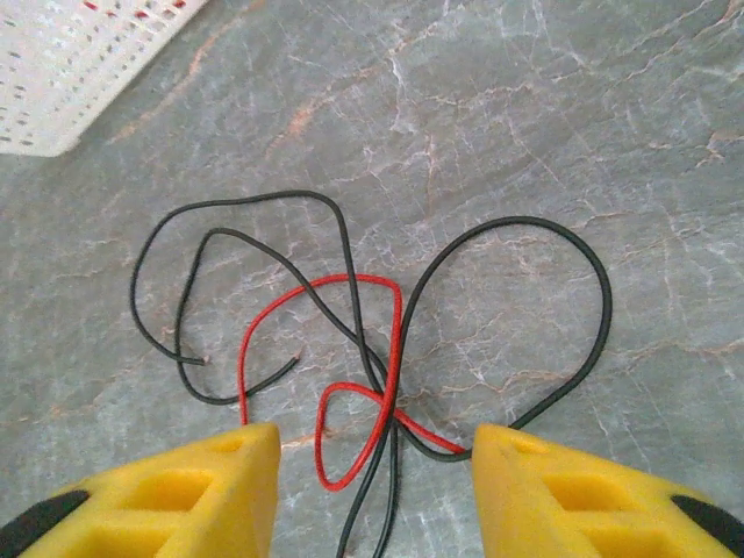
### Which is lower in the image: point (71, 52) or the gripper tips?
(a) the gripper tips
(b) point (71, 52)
a

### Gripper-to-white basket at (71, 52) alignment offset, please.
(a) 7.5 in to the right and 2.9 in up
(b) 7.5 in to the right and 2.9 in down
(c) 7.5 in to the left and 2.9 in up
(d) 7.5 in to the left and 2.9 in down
c

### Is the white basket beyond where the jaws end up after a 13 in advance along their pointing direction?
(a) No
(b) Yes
a

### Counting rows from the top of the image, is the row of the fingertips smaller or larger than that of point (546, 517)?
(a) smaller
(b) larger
a

